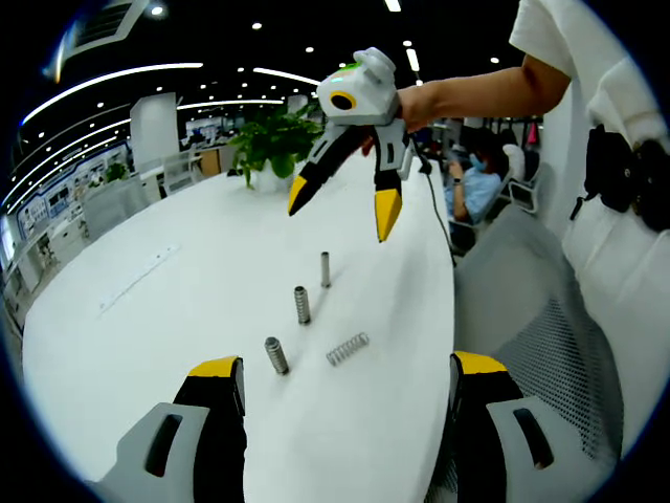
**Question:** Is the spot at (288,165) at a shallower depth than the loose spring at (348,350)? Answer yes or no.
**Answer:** no

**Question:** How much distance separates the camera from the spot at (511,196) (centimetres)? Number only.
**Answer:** 182.5

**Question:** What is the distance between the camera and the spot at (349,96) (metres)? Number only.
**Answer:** 0.179

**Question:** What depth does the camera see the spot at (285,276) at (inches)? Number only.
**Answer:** 14.2

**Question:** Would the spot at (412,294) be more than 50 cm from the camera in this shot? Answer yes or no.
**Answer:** no

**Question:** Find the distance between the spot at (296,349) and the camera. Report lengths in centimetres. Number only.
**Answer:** 24.7

